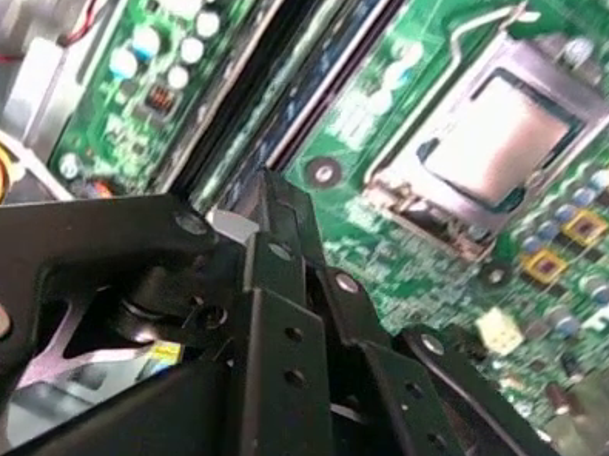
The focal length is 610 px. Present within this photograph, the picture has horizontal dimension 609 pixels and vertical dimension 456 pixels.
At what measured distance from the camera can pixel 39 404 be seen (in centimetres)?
25.6

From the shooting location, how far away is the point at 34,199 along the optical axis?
8.60 inches

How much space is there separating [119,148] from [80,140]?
0.013 meters

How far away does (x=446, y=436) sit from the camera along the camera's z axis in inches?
3.60

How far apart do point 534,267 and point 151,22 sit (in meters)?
0.150

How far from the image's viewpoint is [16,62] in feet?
0.641

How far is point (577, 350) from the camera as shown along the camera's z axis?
0.249 m

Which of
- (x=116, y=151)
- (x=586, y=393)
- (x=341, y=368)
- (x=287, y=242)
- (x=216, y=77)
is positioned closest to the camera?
(x=341, y=368)

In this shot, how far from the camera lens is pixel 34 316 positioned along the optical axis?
0.076 metres

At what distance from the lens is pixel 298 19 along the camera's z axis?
0.586ft

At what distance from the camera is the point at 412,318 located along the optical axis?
0.238 meters

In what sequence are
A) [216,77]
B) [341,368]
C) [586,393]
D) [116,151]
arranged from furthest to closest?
1. [586,393]
2. [116,151]
3. [216,77]
4. [341,368]

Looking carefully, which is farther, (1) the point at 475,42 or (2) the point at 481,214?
(2) the point at 481,214

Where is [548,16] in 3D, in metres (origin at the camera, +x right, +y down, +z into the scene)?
(0.068, -0.060, 0.184)

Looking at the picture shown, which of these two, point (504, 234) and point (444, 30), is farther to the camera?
point (504, 234)

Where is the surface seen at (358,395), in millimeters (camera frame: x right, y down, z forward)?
(9, 27, 101)

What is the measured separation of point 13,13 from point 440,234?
6.34 inches

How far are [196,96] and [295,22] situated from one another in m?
0.036

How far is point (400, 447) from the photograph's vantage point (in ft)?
0.278

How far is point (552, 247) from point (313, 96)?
10.0 cm

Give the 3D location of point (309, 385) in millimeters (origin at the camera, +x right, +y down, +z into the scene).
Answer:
(1, 22, 85)

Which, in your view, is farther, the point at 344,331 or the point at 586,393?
the point at 586,393

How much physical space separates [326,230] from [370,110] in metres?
0.045
